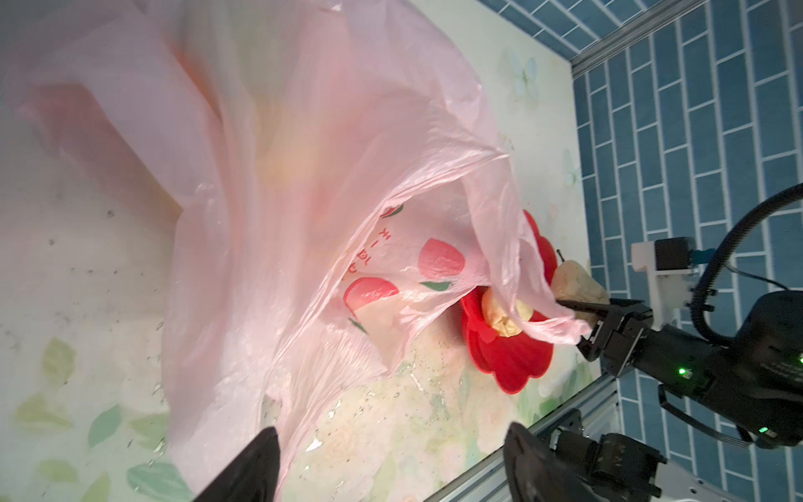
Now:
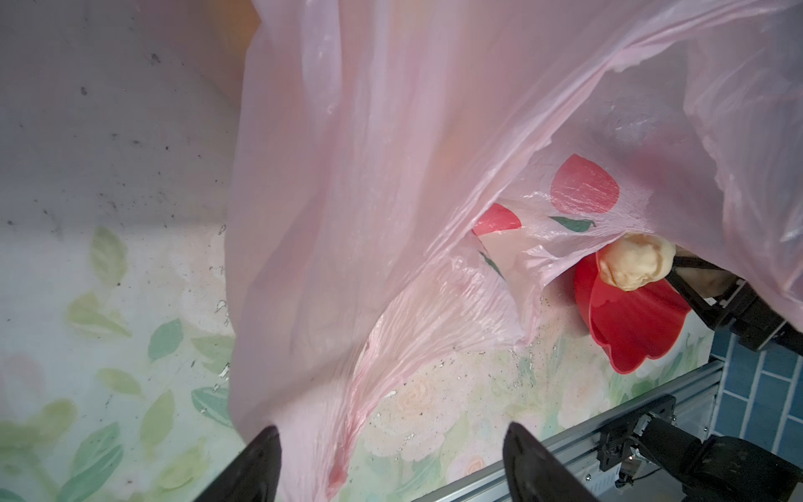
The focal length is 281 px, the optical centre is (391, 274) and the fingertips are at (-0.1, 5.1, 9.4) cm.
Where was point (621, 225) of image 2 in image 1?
[471, 281]
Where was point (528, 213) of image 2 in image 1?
[404, 282]
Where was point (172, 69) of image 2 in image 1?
[122, 218]
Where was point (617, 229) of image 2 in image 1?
[469, 285]
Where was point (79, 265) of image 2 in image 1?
[31, 371]
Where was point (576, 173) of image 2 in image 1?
[434, 251]
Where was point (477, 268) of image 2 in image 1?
[345, 329]
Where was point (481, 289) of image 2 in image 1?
[350, 342]
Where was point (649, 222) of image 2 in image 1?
[488, 277]
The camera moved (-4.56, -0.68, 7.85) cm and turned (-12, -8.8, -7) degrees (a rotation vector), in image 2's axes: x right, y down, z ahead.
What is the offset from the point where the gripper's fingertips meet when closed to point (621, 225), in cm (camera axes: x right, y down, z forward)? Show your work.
In image 1: (471, 281)
Lens distortion: small
With the camera's turn undone = (471, 281) rotated by (12, 8.8, 7) degrees = (524, 234)
Disparity in x = 524 - 621 = -97 px
Pixels from centre = 524 - 391 = 133 px
Depth = (focal length * move right - pixels from centre * move ahead) / disparity = (281 * (-4.56) - 133 * 7.85) / (-97) = (-1281.36 - 1044.05) / (-97) = -2325.41 / (-97) = 24.0 cm
Right of the camera ≈ 19.8 cm
Down from the camera ≈ -3.9 cm
Offset = (right, down, depth) - fingertips = (19.8, -3.9, 24.0) - (-0.1, 5.1, 9.4) = (19.9, -9.0, 14.6) cm
Is that point where the fingertips would close? no
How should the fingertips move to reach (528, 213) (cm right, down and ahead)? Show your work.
In image 1: (404, 282)
Lens distortion: small
With the camera's turn undone = (404, 282) rotated by (12, 8.8, 7) degrees = (451, 227)
Disparity in x = 451 - 528 = -77 px
Pixels from centre = 451 - 391 = 60 px
Depth = (focal length * move right - pixels from centre * move ahead) / disparity = (281 * (-4.56) - 60 * 7.85) / (-77) = (-1281.36 - 471) / (-77) = -1752.36 / (-77) = 22.8 cm
Right of the camera ≈ 11.1 cm
Down from the camera ≈ -4.6 cm
Offset = (right, down, depth) - fingertips = (11.1, -4.6, 22.8) - (-0.1, 5.1, 9.4) = (11.2, -9.7, 13.4) cm
Is that point where the fingertips would close? no
